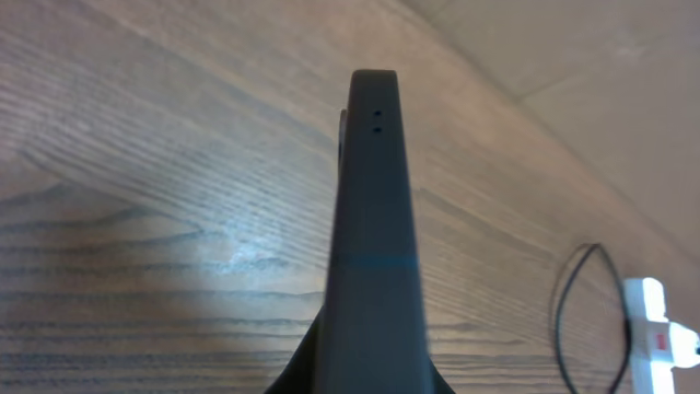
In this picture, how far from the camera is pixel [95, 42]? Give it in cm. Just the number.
18.3

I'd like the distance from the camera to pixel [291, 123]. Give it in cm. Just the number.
23.9

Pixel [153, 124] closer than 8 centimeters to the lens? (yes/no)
No

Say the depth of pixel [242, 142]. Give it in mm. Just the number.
218

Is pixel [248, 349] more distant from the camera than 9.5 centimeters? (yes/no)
Yes

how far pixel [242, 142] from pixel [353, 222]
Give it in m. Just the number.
0.165

